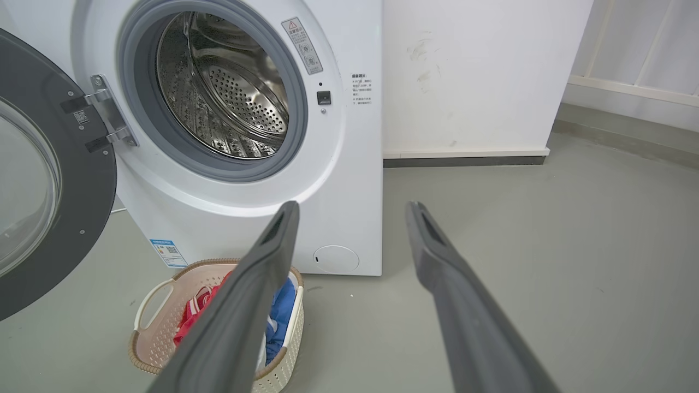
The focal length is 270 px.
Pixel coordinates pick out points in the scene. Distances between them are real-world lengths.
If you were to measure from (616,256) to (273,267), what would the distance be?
1019 millimetres

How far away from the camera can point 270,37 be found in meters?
0.405

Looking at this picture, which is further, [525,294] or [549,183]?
[549,183]

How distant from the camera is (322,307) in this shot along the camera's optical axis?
66.8 centimetres

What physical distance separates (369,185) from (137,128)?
0.470m

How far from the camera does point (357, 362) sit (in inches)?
22.00

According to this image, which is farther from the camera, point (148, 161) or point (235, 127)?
point (235, 127)

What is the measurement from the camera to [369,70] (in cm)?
40.3

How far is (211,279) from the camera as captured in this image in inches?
24.89

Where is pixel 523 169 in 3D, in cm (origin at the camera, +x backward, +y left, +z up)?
(-110.1, -72.9, 10.1)

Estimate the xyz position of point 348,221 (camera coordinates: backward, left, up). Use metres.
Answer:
(-0.589, -0.002, -0.061)

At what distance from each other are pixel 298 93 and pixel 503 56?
2.655 feet

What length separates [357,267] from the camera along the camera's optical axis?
2.232ft

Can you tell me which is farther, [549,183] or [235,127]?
[549,183]

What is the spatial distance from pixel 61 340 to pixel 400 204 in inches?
40.46

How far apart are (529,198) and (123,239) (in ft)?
4.772

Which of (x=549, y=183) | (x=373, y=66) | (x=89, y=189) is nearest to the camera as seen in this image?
(x=373, y=66)

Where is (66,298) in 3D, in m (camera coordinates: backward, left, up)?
(-0.742, 0.815, -0.304)

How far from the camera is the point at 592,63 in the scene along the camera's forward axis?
1244 millimetres

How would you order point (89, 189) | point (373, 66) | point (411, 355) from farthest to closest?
point (411, 355), point (89, 189), point (373, 66)

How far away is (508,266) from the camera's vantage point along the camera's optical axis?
73.0 centimetres

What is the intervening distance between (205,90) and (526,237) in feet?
3.570

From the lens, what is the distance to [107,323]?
670mm
